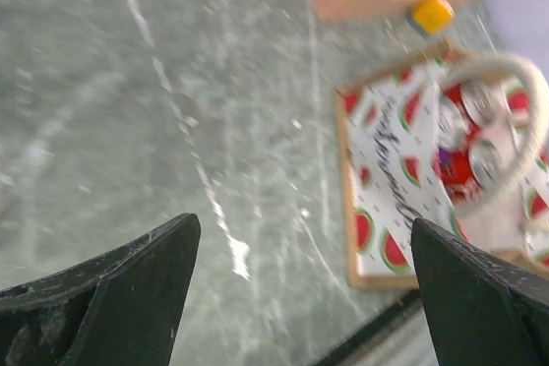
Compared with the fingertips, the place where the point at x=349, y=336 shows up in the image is lower.
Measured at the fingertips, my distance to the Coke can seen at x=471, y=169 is 10.6 inches.
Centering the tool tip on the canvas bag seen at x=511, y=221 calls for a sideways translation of 8.1 inches to the right.
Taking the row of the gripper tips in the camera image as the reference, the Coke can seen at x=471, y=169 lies above it.
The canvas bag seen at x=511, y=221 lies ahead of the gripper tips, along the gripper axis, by 5.4 inches.
